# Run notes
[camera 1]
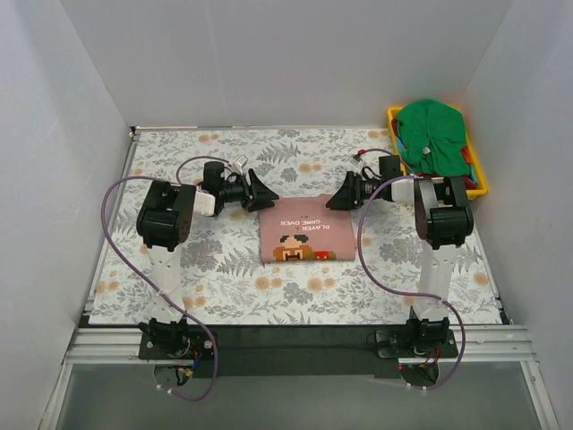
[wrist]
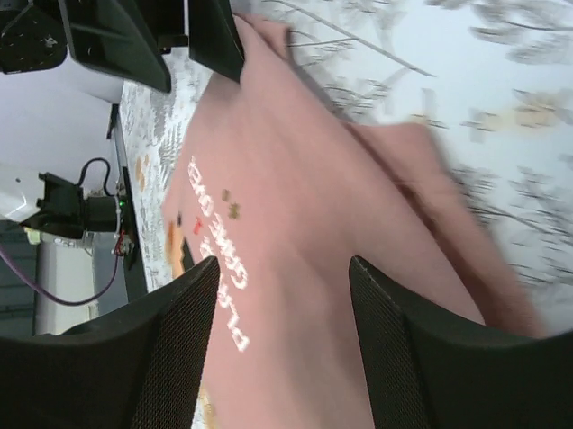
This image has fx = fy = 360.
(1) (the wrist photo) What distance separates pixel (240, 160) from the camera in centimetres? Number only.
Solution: 21.5
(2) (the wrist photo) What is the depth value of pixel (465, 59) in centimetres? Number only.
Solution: 12.4
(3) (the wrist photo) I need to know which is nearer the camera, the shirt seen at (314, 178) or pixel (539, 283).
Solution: pixel (539, 283)
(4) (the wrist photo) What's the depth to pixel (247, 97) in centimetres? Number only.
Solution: 21.9
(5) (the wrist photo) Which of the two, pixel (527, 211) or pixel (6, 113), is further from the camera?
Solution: pixel (6, 113)
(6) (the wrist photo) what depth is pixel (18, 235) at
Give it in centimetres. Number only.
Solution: 248.8
